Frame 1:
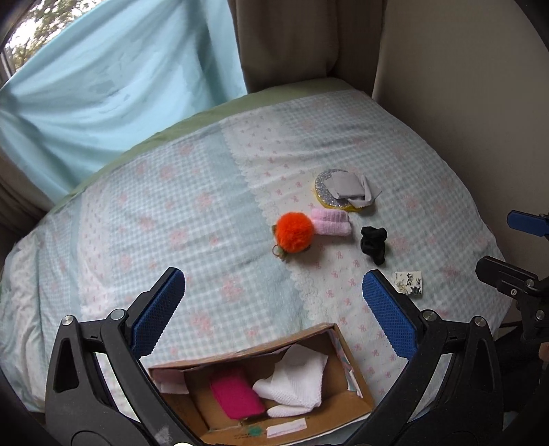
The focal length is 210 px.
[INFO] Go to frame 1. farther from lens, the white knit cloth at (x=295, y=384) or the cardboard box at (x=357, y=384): the white knit cloth
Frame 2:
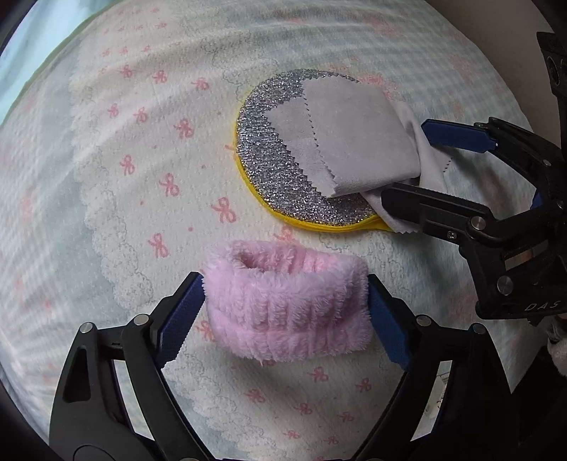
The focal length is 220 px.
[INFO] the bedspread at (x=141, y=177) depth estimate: 14 centimeters
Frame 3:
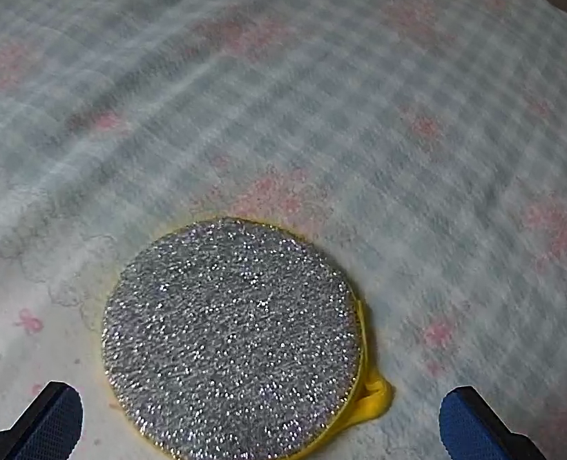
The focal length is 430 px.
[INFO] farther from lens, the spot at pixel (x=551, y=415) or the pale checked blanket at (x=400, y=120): the pale checked blanket at (x=400, y=120)
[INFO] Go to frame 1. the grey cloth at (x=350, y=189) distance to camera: 47 centimeters
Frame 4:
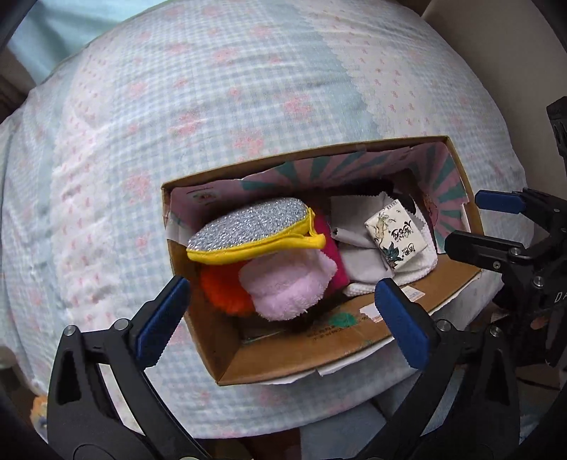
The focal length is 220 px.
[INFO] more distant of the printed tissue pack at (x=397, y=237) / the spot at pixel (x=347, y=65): the spot at pixel (x=347, y=65)
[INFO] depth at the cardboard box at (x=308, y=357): 16 centimeters
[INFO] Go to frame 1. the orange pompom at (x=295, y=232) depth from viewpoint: 39 centimeters
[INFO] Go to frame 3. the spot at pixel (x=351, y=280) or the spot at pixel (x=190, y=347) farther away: the spot at pixel (x=351, y=280)
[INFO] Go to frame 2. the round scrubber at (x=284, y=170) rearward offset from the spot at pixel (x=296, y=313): 5 centimeters
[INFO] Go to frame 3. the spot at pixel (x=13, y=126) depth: 25 centimeters
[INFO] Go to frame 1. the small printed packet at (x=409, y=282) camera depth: 36 centimeters
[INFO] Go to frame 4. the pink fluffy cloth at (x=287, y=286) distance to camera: 17 centimeters
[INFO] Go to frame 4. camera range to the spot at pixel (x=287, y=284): 17 centimeters
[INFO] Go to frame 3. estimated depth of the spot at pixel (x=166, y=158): 24 centimeters
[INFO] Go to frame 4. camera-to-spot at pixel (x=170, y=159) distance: 28 centimeters
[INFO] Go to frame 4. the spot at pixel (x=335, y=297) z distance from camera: 24 centimeters
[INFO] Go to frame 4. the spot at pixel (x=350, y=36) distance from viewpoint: 35 centimeters
